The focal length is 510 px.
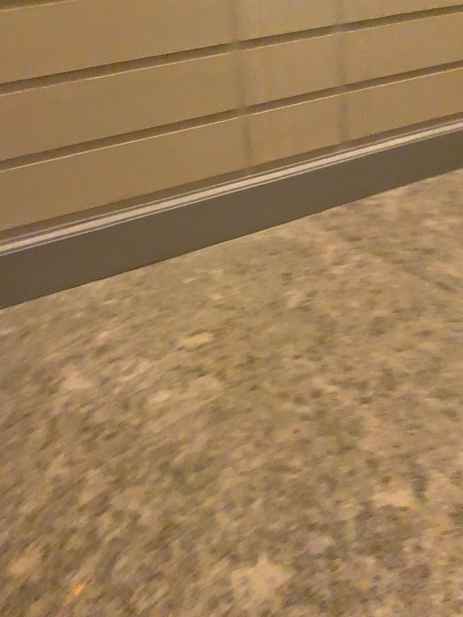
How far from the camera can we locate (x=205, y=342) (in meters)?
1.93

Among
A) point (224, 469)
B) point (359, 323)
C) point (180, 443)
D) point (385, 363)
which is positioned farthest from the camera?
point (359, 323)

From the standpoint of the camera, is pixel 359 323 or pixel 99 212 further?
pixel 99 212

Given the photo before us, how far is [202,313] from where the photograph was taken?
2.12 metres

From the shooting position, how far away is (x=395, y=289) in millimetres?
2066

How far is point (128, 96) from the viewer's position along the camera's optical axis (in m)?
2.38

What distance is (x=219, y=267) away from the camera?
2.49 meters

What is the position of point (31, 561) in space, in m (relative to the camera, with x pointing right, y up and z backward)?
(-0.47, -0.61, -1.20)

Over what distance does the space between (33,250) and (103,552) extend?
161 cm

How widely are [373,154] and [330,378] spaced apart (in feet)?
6.03

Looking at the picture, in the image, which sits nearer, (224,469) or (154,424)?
(224,469)

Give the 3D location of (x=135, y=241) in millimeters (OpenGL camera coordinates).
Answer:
(-487, 310, -2617)

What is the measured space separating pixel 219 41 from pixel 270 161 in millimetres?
657

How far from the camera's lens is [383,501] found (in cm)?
121

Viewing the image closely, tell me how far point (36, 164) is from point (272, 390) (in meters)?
1.53

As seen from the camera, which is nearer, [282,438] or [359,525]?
[359,525]

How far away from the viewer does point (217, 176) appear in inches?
107

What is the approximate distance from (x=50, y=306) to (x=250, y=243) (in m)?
1.05

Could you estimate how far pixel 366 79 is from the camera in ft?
9.32

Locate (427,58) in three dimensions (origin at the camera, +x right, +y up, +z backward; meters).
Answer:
(1.12, 1.40, -2.93)

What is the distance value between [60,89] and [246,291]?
121cm

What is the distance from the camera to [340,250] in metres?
2.47

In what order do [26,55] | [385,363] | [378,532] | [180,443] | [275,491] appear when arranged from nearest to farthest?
[378,532]
[275,491]
[180,443]
[385,363]
[26,55]
